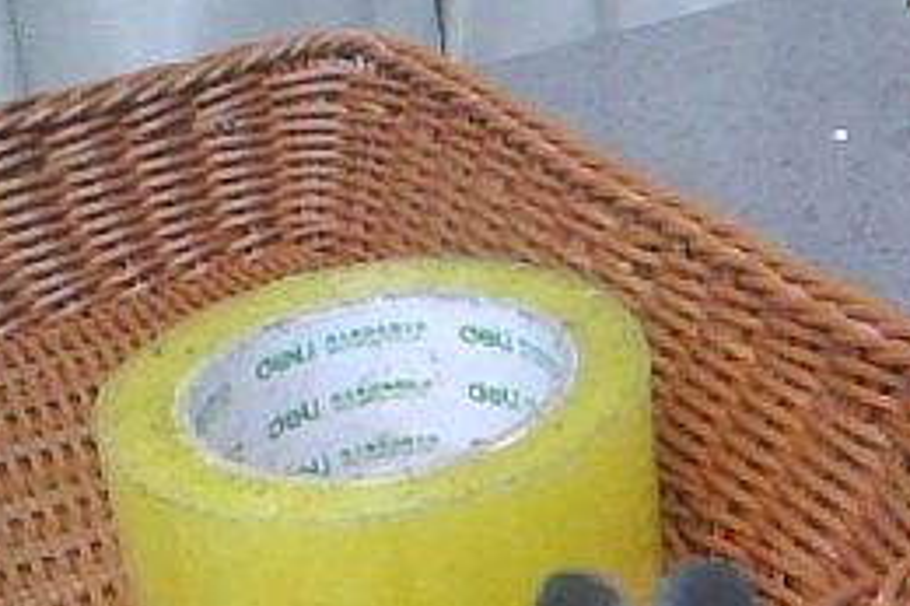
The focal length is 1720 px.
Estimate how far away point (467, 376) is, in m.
0.370
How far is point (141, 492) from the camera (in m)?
0.311
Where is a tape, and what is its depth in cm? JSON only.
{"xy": [292, 583], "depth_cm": 29.9}
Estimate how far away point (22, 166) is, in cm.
48.7
